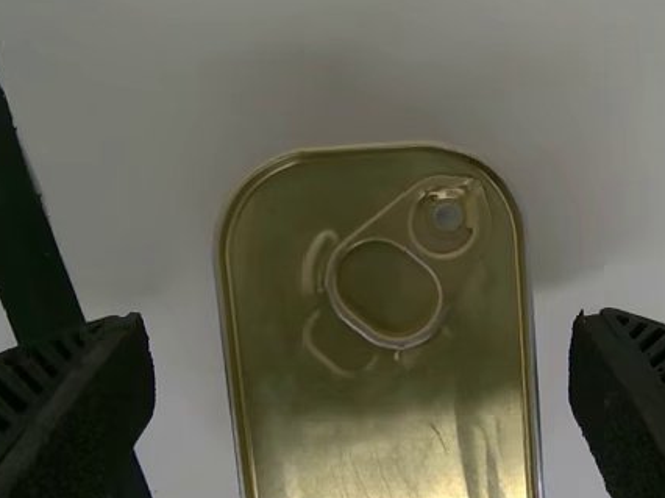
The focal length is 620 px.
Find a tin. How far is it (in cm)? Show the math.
Pixel: (391, 495)
Edges: (234, 422), (535, 392)
Apparent size = sqrt((535 - 234)^2 + (422 - 392)^2) = 302 px
Actual size: about 5.6 cm
Distance from the camera = focal length * actual size / apparent size = 620 * 5.6 / 302 = 11.5 cm
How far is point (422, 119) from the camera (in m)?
0.153
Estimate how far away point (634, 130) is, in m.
0.154
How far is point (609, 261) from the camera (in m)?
0.158
